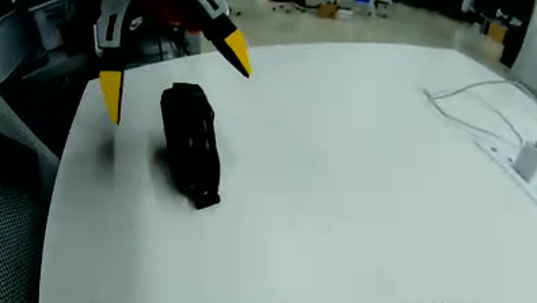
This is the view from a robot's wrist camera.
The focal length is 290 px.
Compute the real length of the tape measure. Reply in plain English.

It comes to about 4.5 inches.

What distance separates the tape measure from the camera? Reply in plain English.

That's 9.4 inches.

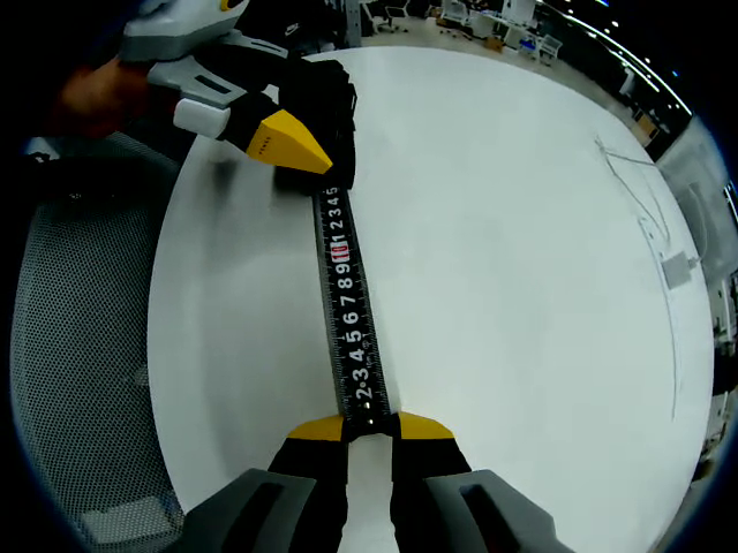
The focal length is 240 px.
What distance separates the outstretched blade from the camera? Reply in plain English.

That's 4.8 inches.

